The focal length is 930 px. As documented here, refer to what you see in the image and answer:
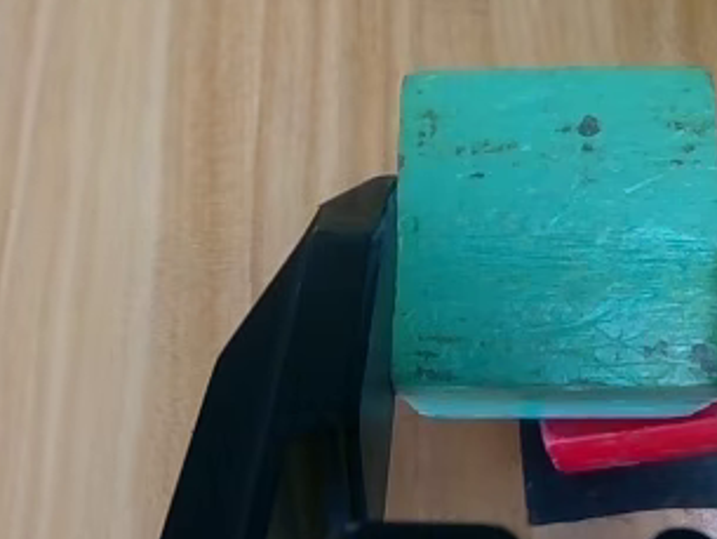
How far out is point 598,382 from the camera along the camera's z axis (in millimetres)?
102

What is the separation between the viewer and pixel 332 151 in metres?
0.219

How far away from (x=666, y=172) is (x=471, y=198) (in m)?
0.023

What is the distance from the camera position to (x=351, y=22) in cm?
23.1

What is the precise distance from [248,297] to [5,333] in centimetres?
5.7

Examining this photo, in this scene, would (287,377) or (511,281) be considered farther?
(511,281)

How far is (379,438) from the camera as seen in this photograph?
9.3 cm

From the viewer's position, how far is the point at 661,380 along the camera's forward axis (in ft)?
0.329

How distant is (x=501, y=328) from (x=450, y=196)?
17 mm

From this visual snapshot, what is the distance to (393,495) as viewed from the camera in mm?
188

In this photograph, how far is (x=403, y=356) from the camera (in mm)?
106

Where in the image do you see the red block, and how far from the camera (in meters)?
(631,434), 0.165 meters

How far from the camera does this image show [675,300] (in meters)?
0.102

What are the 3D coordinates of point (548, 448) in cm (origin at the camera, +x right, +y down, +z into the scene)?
(3.4, 3.2, 16.8)

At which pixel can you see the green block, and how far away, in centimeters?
(560, 241), 10.6 centimeters

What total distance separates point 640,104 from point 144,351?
137mm

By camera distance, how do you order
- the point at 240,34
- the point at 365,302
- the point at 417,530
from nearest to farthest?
the point at 417,530 → the point at 365,302 → the point at 240,34

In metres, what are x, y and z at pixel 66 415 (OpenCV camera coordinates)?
(-0.061, 0.030, 0.213)

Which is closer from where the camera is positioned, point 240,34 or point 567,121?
point 567,121
